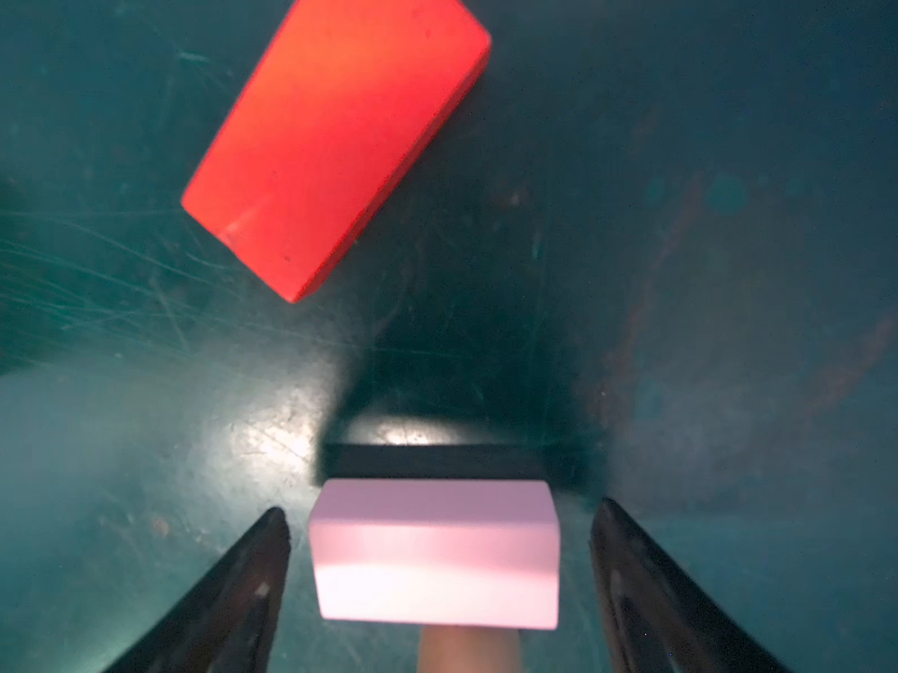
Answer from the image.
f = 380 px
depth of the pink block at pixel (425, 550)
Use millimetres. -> 90 mm
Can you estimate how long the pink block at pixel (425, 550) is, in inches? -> 2.3 in
